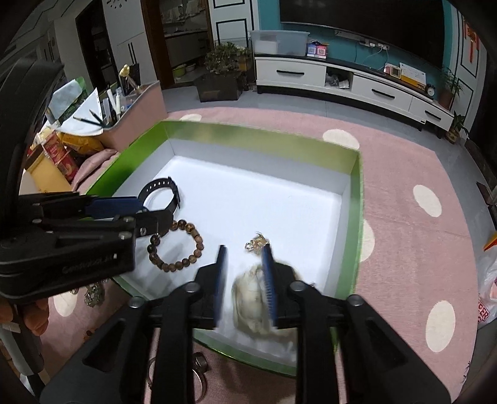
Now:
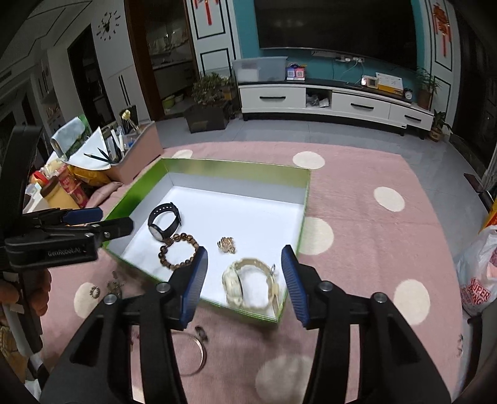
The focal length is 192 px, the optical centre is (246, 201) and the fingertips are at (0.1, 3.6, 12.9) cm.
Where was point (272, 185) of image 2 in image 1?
[306, 165]
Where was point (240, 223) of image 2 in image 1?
[261, 212]
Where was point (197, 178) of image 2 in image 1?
[206, 147]
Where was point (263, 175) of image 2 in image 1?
[293, 150]
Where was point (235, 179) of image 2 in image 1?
[257, 152]
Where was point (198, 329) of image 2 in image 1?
[199, 356]
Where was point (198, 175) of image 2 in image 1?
[208, 144]
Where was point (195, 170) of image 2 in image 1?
[204, 137]
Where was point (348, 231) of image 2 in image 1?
[390, 236]
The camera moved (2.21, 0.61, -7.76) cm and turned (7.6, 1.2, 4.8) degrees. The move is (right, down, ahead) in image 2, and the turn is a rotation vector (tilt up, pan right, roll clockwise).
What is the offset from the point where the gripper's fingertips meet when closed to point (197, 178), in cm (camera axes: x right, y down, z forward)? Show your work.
Same point in image 1: (206, 147)
Lens distortion: small
Corrected for the turn = (206, 147) rotated by (-7.6, -1.2, -4.8) degrees = (200, 177)
Disparity in x = 200 − 197 = 3 px, too small to triangulate
Depth by eye ≈ 34.5 cm
Right of the camera ≈ -8.9 cm
Down from the camera ≈ -4.3 cm
From the fingertips = (right, down, depth) − fingertips = (-8.9, -4.3, 34.5) − (0.1, 3.6, 12.9) = (-9.0, -7.9, 21.6) cm
Is that point where the fingertips would close? no
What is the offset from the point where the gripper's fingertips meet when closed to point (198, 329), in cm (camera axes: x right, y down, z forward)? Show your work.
Same point in image 1: (199, 356)
Lens distortion: too large to triangulate
Depth by eye ≈ 18.3 cm
Right of the camera ≈ -5.5 cm
Down from the camera ≈ 15.0 cm
From the fingertips = (right, down, depth) − fingertips = (-5.5, 15.0, 18.3) − (0.1, 3.6, 12.9) = (-5.6, 11.4, 5.4) cm
Is that point where the fingertips would close? no
